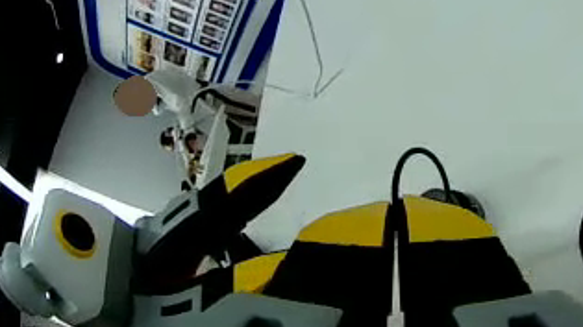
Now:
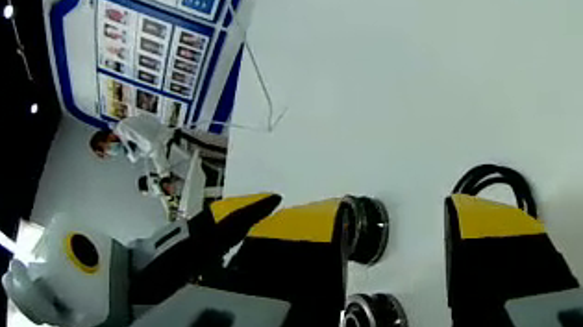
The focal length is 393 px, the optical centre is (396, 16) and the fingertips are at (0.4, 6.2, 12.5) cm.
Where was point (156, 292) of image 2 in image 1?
[167, 282]
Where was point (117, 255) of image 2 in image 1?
[120, 236]
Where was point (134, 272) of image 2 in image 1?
[138, 255]
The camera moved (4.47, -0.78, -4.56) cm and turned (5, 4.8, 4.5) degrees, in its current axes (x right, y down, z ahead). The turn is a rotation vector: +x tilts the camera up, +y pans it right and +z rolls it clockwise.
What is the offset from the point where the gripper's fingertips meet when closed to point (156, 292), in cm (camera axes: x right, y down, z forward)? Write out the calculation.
Same point in image 1: (167, 282)
Lens distortion: too large to triangulate
Depth ≈ 17.1 cm
Right of the camera ≈ -15.6 cm
Down from the camera ≈ 18.0 cm
From the fingertips = (right, down, depth) - fingertips = (-15.6, 18.0, 17.1) - (0.4, 6.2, 12.5) = (-16.0, 11.8, 4.6) cm
Between the fingers? no
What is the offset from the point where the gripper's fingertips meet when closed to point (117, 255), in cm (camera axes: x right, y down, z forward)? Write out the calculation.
Same point in image 1: (120, 236)
Lens distortion: too large to triangulate
Depth ≈ 17.4 cm
Right of the camera ≈ -18.6 cm
Down from the camera ≈ 16.0 cm
From the fingertips = (right, down, depth) - fingertips = (-18.6, 16.0, 17.4) - (0.4, 6.2, 12.5) = (-19.0, 9.8, 4.9) cm
Between the fingers? no
